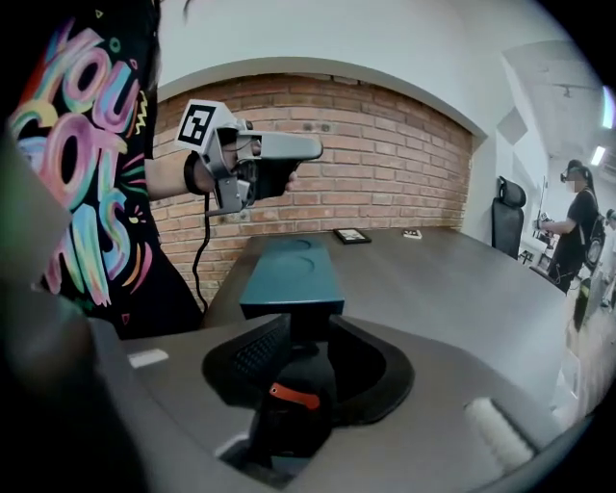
The small card located at (413,233) has a depth from the camera of 592 millimetres.
In the real scene, the small card located at (413,233) and the spot at pixel (235,144) are separated by 733 millimetres, point to point.
Between the spot at pixel (316,253) and the spot at pixel (340,263), the distance is 119 millimetres.
The spot at pixel (340,263) sits 404 millimetres from the camera.
In the real scene, the spot at pixel (226,208) and the spot at pixel (210,282) are separated by 696 millimetres, point to point.
